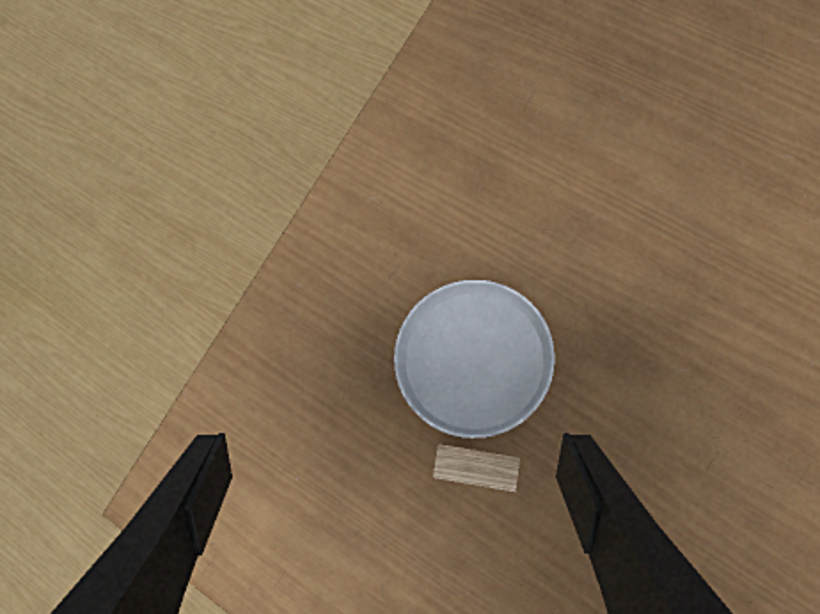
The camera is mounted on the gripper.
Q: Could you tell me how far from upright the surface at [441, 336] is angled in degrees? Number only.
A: 90
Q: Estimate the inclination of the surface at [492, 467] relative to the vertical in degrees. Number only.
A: 90
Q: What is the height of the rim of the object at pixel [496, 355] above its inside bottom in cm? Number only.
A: 1.7
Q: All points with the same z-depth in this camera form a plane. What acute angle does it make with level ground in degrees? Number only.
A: 15
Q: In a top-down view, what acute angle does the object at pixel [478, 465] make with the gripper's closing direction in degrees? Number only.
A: 9
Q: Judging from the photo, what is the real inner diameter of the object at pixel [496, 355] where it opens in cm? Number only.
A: 11.6
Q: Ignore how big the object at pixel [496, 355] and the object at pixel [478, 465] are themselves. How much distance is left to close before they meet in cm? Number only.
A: 1.1
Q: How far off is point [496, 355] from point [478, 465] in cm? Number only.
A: 8.6
